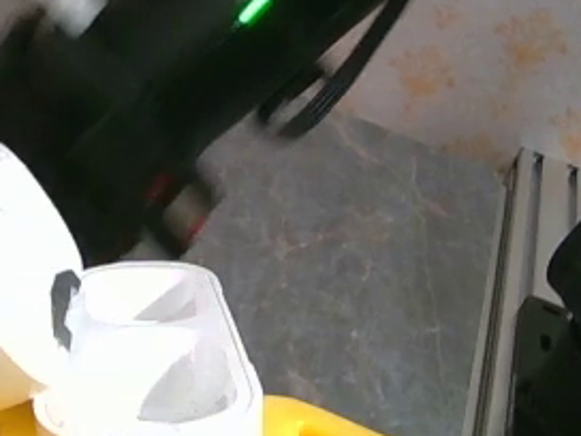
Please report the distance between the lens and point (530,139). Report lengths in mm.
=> The depth is 779 millimetres.
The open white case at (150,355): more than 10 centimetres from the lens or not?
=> no
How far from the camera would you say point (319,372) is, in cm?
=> 50.1 centimetres.
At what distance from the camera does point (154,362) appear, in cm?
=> Its depth is about 7.6 centimetres.
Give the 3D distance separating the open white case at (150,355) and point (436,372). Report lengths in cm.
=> roughly 47.3 centimetres
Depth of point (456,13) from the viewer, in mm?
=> About 737 millimetres.
